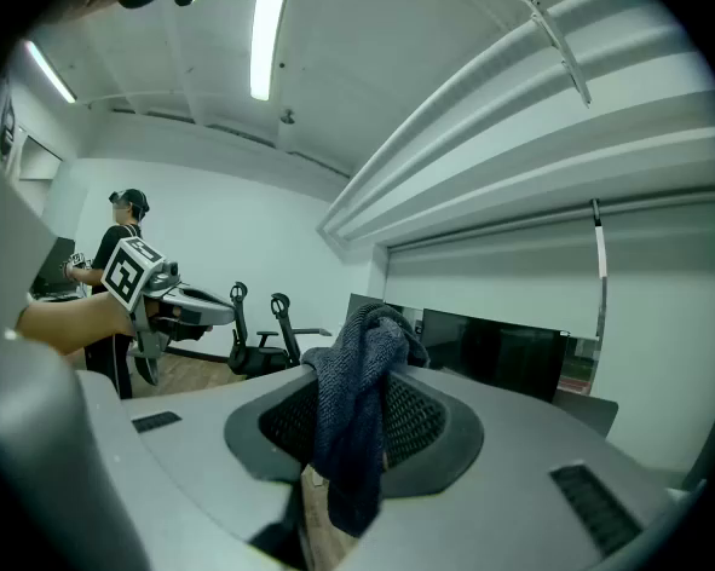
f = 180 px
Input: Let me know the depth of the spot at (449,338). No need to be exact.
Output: The spot at (449,338) sits about 76 cm away.
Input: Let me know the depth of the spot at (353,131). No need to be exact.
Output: The spot at (353,131) sits about 194 cm away.
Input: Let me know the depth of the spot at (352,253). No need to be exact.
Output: The spot at (352,253) sits about 254 cm away.
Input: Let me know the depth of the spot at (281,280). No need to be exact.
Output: The spot at (281,280) sits about 235 cm away.
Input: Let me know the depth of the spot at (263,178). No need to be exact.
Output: The spot at (263,178) sits about 223 cm away.
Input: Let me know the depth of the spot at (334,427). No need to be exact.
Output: The spot at (334,427) sits about 8 cm away.
